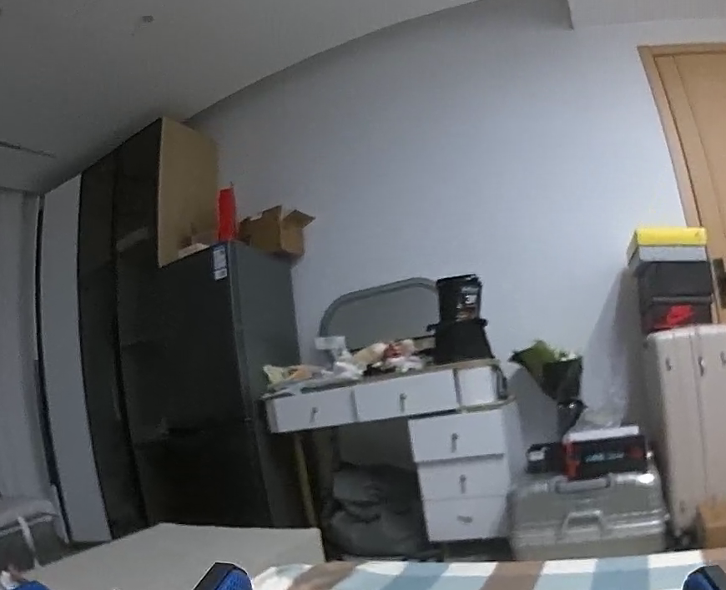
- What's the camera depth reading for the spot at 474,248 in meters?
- Estimated at 2.25 meters.
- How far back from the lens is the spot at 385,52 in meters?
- It's 2.60 meters away.
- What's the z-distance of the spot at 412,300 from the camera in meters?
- 2.29 meters.
